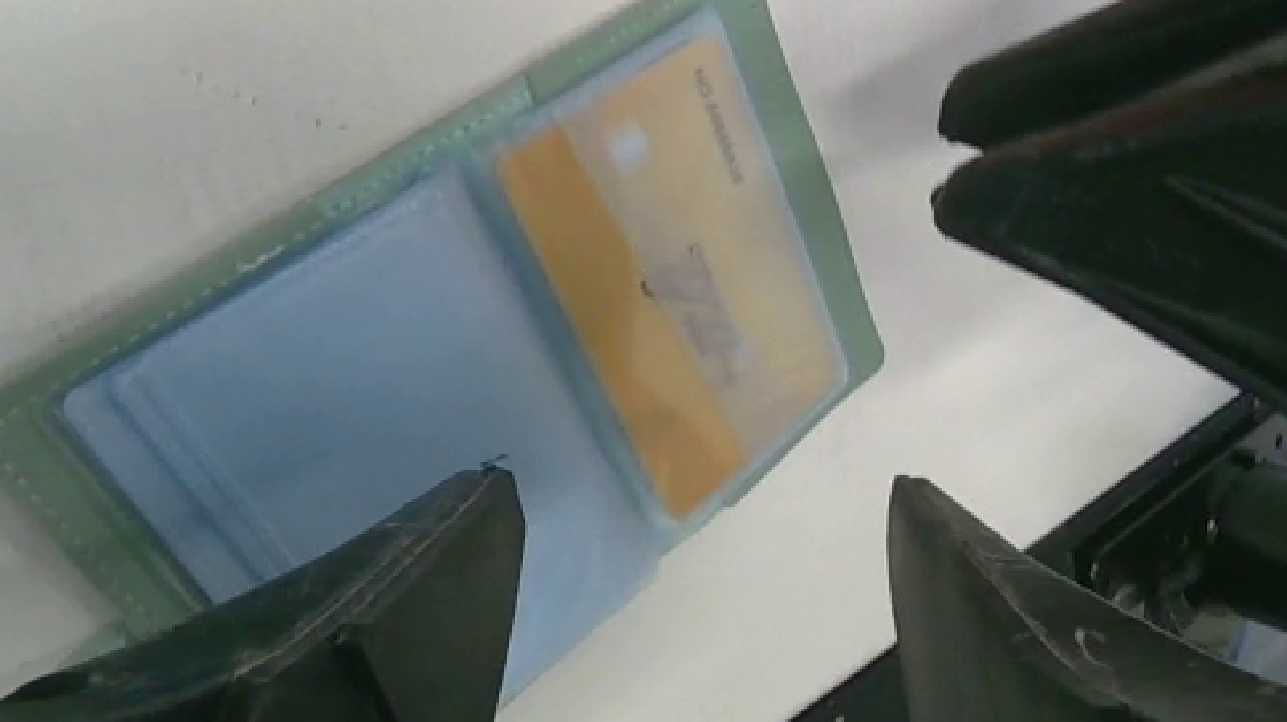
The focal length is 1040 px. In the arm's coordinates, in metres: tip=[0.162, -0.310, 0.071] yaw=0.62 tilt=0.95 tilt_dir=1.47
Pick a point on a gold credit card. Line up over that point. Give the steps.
Gold credit card: at (651, 211)
Spot straight below the gripper: (501, 408)
Gap right in the image ≈ 0.035 m
Gap up in the image ≈ 0.034 m
Image right, in the arm's axes = (cos(yaw), sin(yaw)) = (cos(0.62), sin(0.62)) = (0.814, 0.581)
Image up, in the arm's axes = (-sin(yaw), cos(yaw)) = (-0.581, 0.814)
Move = gap right × image right + gap up × image up = 0.035 × (0.814, 0.581) + 0.034 × (-0.581, 0.814) = (0.009, 0.048) m
Target = tip + move = (0.162, -0.310) + (0.009, 0.048) = (0.171, -0.262) m
Length of the move = √(0.009² + 0.048²) = 0.049 m
Lined up already (within 0.02 m)? 0.049 ≥ 0.02, so no
